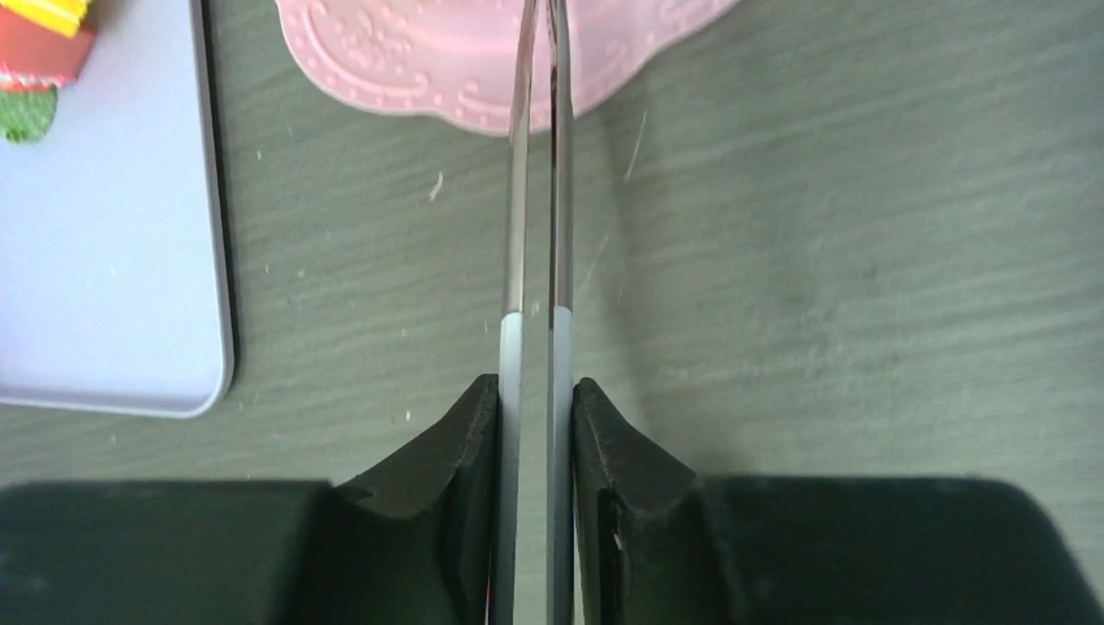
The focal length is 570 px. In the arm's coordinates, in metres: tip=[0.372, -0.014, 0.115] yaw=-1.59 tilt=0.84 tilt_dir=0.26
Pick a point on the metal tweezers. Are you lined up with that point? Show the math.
Metal tweezers: at (561, 391)
Spot straight below the gripper: (605, 343)
Offset right in the image ≈ 0.011 m (measured in the arm's xy plane; from this camera angle, the point appears left of the landing spot)
Offset up in the image ≈ 0.002 m
Image right, in the arm's axes = (cos(yaw), sin(yaw)) = (cos(-1.59), sin(-1.59)) = (-0.019, -1.000)
Image up, in the arm's axes = (-sin(yaw), cos(yaw)) = (1.000, -0.019)
Move = offset right · image right + offset up · image up = 0.011 · (-0.019, -1.000) + 0.002 · (1.000, -0.019) = (0.002, -0.011) m
Target = tip + move = (0.372, -0.014) + (0.002, -0.011) = (0.374, -0.025) m
Length of the move = √(0.002² + (-0.011)²) = 0.011 m
Lined up (within 0.02 m)? 0.011 < 0.02, so yes
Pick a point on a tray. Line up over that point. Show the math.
Tray: at (116, 339)
Spot straight below the gripper: (605, 343)
Offset right in the image ≈ -0.289 m
Offset up in the image ≈ -0.009 m
Image right, in the arm's axes = (cos(yaw), sin(yaw)) = (cos(-1.59), sin(-1.59)) = (-0.019, -1.000)
Image up, in the arm's axes = (-sin(yaw), cos(yaw)) = (1.000, -0.019)
Move = offset right · image right + offset up · image up = -0.289 · (-0.019, -1.000) + (-0.009) · (1.000, -0.019) = (-0.004, 0.289) m
Target = tip + move = (0.372, -0.014) + (-0.004, 0.289) = (0.368, 0.275) m
Length of the move = √((-0.004)² + 0.289²) = 0.289 m
Lined up before moving (within 0.02 m)? 0.289 ≥ 0.02, so no
